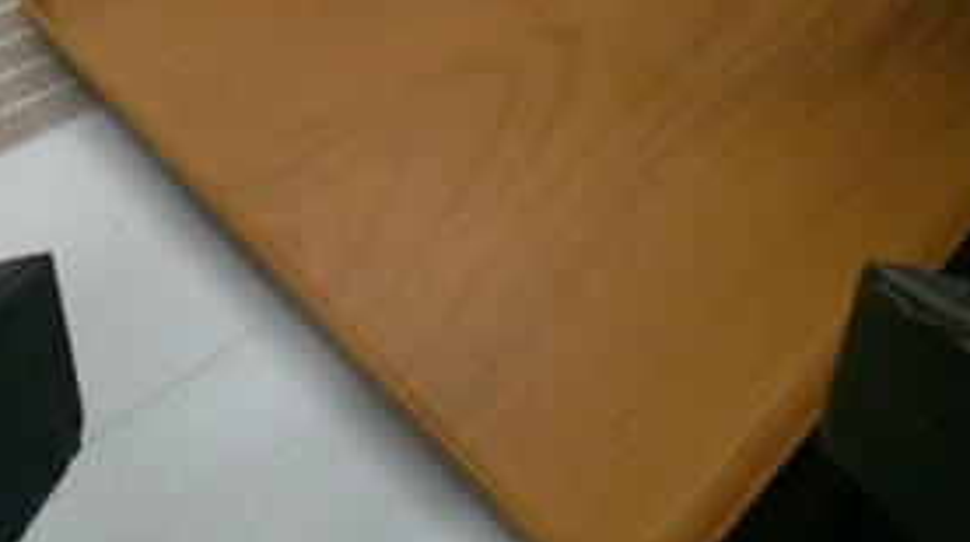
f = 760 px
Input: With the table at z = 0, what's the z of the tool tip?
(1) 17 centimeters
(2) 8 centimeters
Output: 2
